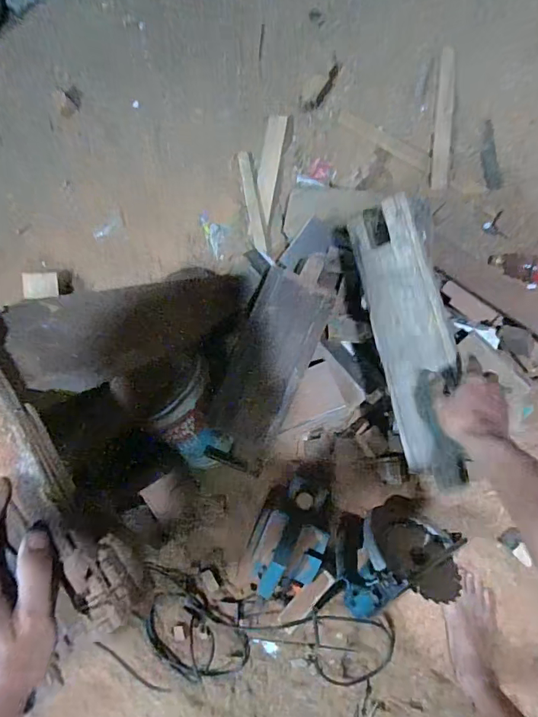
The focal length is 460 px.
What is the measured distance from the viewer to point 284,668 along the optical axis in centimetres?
101.5

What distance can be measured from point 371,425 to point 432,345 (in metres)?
0.326

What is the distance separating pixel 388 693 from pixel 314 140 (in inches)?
50.66

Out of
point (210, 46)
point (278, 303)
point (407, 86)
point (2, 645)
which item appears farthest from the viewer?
point (210, 46)

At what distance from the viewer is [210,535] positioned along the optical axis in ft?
3.340

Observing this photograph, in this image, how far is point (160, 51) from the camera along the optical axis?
4.157 ft

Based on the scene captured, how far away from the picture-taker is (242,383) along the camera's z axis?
855 millimetres

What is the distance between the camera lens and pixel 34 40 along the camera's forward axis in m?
1.287

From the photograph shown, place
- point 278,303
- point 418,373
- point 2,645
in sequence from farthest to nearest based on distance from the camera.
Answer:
point 278,303 > point 418,373 > point 2,645

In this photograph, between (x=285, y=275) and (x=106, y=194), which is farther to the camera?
(x=106, y=194)

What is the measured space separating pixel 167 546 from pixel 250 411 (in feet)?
1.292

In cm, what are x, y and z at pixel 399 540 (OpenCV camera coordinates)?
(25.7, 35.8, 89.8)

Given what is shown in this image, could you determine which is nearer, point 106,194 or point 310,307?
point 310,307

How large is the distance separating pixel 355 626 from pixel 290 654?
15.9 centimetres

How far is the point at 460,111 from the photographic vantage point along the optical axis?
1035 millimetres

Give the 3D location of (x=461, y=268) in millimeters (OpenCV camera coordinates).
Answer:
(435, -204, 1028)

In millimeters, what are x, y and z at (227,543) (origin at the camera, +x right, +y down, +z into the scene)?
(-92, 412, 1017)

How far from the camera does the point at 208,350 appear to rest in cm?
84.7

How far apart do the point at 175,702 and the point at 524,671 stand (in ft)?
2.543

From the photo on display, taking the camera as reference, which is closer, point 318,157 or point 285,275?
point 285,275

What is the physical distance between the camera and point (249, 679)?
102.6cm

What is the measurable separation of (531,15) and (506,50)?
0.283 feet

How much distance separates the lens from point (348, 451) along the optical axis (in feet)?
3.152
